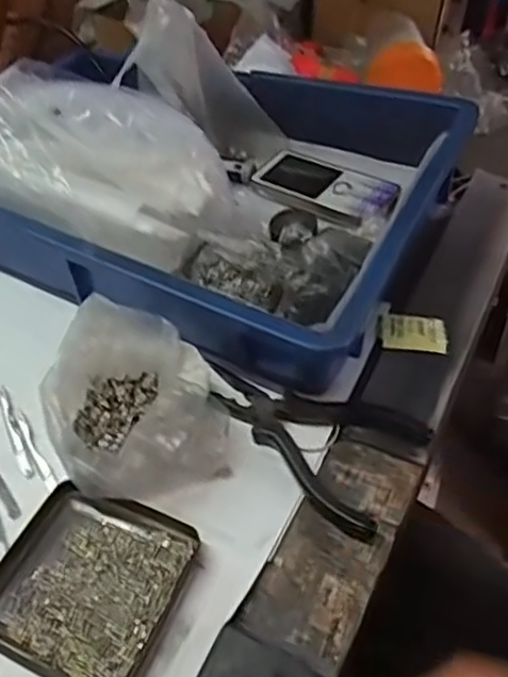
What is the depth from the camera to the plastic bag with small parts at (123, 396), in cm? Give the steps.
Edges: (97, 293), (97, 498)
True size across the view ≈ 12.7 cm
Apparent size = 498 - 293 = 205 px
Focal length ≈ 680 px
Depth = focal length · true size / apparent size = 680 · 12.7 / 205 = 42.1 cm
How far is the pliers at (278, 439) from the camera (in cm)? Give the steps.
Edges: (209, 361), (369, 541)
True size across the view ≈ 15.2 cm
Apparent size = √((369 - 209)² + (541 - 361)²) = 241 px
Depth = focal length · true size / apparent size = 680 · 15.2 / 241 = 42.9 cm
